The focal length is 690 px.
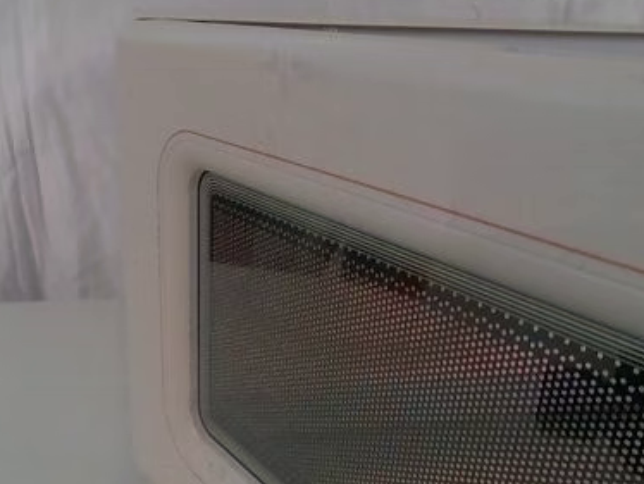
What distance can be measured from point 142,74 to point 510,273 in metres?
0.184

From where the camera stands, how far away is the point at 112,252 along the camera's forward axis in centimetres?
68.0

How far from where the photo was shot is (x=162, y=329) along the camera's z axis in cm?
32.2

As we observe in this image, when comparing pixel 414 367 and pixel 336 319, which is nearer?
pixel 414 367

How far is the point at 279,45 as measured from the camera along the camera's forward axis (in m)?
0.221

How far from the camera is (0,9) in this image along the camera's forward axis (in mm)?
592

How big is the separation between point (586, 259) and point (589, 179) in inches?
0.67

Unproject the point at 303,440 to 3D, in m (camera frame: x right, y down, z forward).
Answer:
(-0.007, 0.074, 0.253)

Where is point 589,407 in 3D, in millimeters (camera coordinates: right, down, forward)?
(66, 41, 174)

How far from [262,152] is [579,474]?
136mm

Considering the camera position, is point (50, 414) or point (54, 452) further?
point (50, 414)

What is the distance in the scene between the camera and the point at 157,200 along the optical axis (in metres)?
0.303

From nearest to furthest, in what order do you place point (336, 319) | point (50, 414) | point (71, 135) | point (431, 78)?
point (431, 78) < point (336, 319) < point (50, 414) < point (71, 135)

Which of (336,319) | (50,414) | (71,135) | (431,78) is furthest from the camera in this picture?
(71,135)

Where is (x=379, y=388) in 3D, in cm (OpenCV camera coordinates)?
(1.8, 4.7, 21.7)

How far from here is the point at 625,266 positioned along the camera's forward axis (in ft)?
0.479

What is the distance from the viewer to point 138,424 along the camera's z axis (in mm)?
358

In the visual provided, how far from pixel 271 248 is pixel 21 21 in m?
0.478

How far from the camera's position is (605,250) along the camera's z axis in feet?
0.489

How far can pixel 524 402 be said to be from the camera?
0.182m

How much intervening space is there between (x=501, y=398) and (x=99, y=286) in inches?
22.63

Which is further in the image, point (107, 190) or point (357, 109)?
point (107, 190)

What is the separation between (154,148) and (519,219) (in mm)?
180
